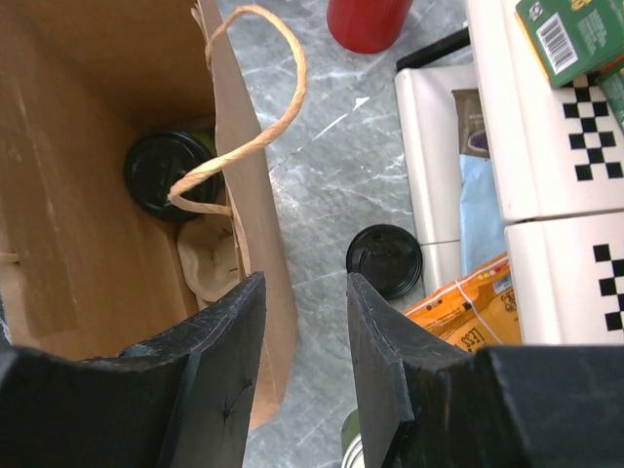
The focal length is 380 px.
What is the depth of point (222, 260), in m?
0.465
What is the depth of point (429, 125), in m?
0.489
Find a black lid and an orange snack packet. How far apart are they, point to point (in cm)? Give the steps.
Black lid: pixel (384, 253), depth ≈ 46.9 cm
Orange snack packet: pixel (471, 312), depth ≈ 42.8 cm
Offset in the image plane ≈ 11.1 cm
Depth offset = 46.9 - 42.8 = 4.1 cm
Straight-line distance = √(offset in the image plane² + depth offset²) = √(11.1² + 4.1²) = 11.8 cm
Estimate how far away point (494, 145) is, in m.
0.290
